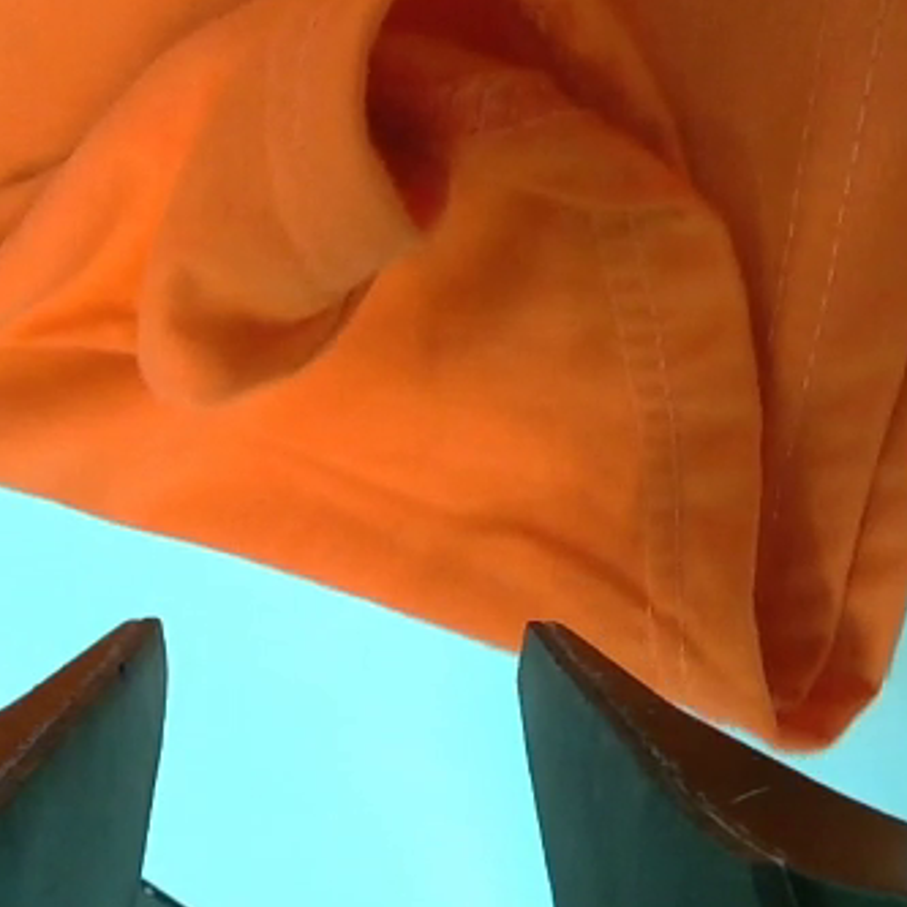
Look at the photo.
[request] Left or right of the gripper: the orange cloth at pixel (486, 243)?
A) right
B) left
[reply] A
[request] What distance along the pointing axis separates the jaws from the orange cloth?
A) 1.8 inches
B) 4.0 inches
[reply] A
